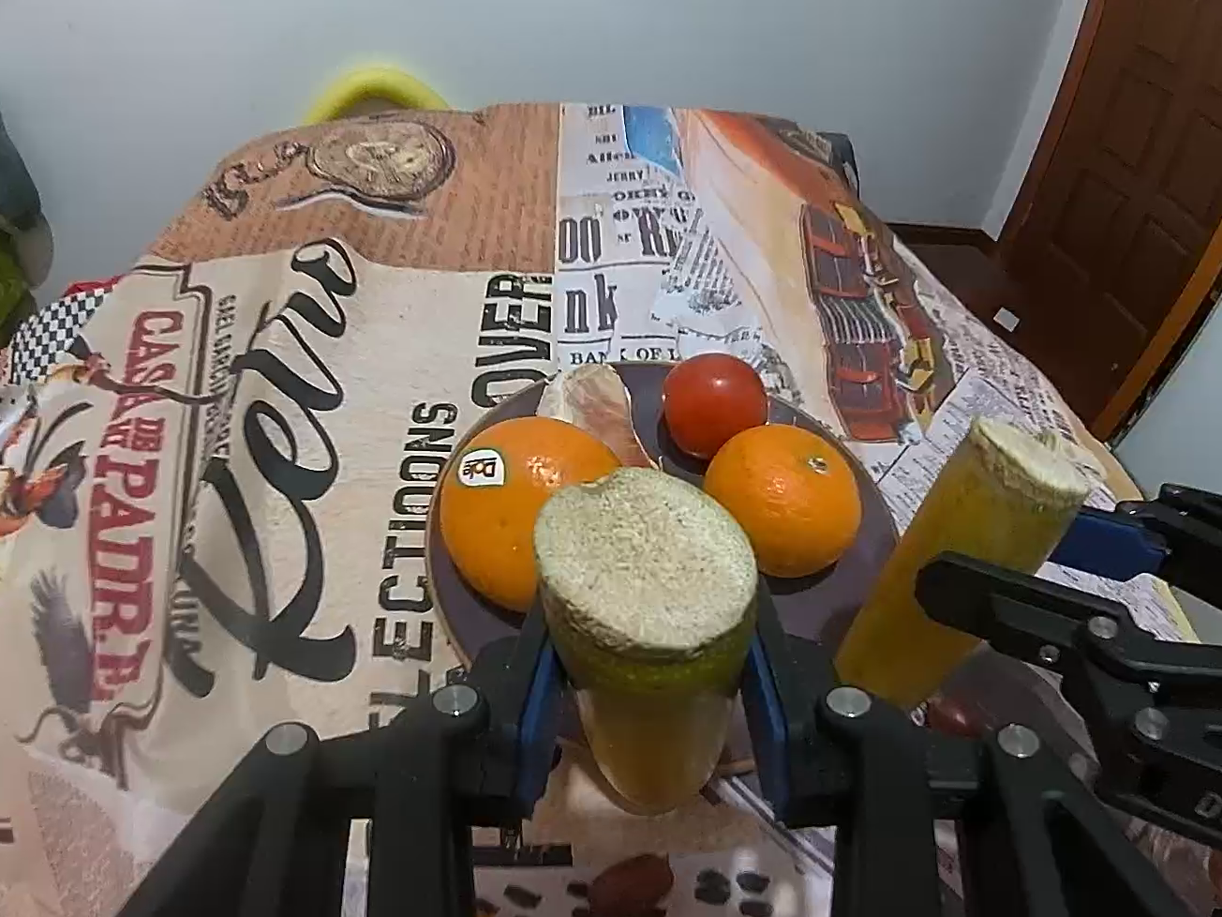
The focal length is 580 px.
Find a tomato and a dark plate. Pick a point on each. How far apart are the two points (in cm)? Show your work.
Tomato: pixel (716, 404), depth ≈ 24.2 cm
Dark plate: pixel (810, 615), depth ≈ 22.1 cm
Gap in the image plane ≈ 9.4 cm
Depth gap = 24.2 − 22.1 = 2.1 cm
Total distance = √(gap in the image plane² + depth gap²) = √(9.4² + 2.1²) = 9.6 cm
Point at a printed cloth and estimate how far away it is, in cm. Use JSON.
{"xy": [299, 404], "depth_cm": 24.9}
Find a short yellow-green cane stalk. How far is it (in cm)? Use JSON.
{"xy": [646, 592], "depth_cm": 7.6}
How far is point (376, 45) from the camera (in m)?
0.855
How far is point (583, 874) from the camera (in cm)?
14.6
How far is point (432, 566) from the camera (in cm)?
19.5
